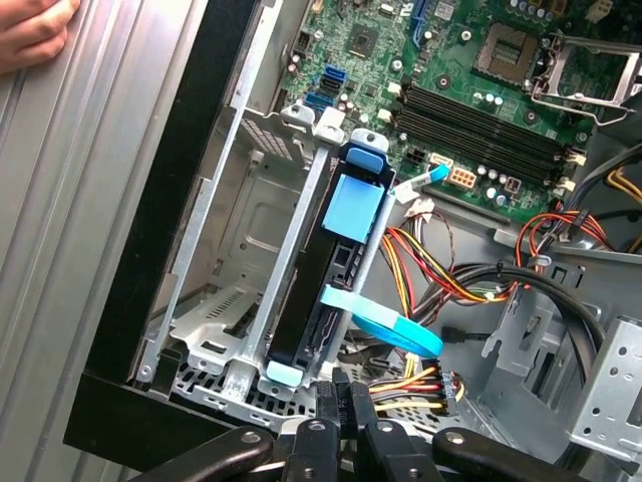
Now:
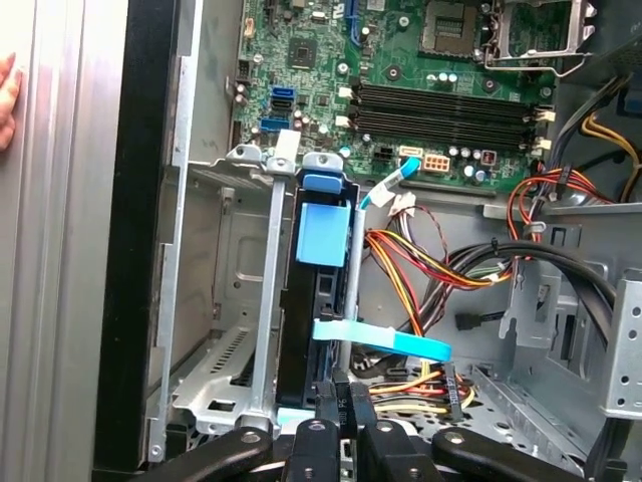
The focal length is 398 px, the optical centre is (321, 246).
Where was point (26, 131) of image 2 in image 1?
[76, 46]
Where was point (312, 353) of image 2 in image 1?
[313, 317]
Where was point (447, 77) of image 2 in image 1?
[493, 99]
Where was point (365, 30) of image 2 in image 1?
[428, 34]
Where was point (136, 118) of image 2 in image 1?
[209, 53]
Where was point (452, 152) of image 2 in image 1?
[480, 171]
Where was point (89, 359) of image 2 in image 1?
[82, 283]
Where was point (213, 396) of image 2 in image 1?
[206, 337]
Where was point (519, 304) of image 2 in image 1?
[508, 328]
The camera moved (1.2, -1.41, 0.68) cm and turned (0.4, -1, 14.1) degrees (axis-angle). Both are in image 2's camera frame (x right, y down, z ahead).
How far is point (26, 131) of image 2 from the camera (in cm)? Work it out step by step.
Same point in image 1: (76, 46)
Lens distortion: small
With the camera's turn undone = (76, 46) rotated by (-0.4, 1, -14.1) degrees = (46, 116)
Shift in x = 46 − 26 = 20 px
Pixels from centre = 46 − 321 = -275 px
Depth = (focal length × move right − pixels from centre × move ahead) / shift = (398 × 1.2 − (-275) × 0.68) / 20 = (477.6 − (-187)) / 20 = 664.6 / 20 = 33.2 cm
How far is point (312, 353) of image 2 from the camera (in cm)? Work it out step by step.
Same point in image 1: (313, 317)
Lens distortion: small
With the camera's turn undone = (313, 317) rotated by (-0.4, 1, -14.1) degrees = (338, 319)
Shift in y = 319 − 353 = -34 px
Pixels from centre = 319 − 246 = 73 px
Depth = (focal length × move down − pixels from centre × move ahead) / shift = (398 × (-1.41) − 73 × 0.68) / (-34) = (-561.18 − 49.64) / (-34) = -610.82 / (-34) = 18.0 cm
